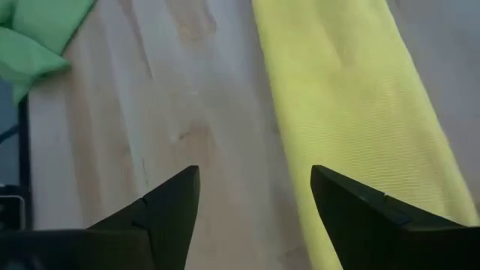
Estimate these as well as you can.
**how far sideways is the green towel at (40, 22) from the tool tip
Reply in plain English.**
Looks like 28.0 centimeters left.

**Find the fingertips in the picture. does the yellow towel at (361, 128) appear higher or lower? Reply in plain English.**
The yellow towel at (361, 128) is higher in the picture.

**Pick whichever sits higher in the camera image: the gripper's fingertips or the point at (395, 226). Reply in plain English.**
In the camera image, the gripper's fingertips appear higher than the point at (395, 226).

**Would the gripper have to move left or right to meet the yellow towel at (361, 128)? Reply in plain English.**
The answer is right.

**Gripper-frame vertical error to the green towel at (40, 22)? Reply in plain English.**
8.0 centimeters up.

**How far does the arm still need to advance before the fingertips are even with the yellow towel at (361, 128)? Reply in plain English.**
6.8 centimeters forward.

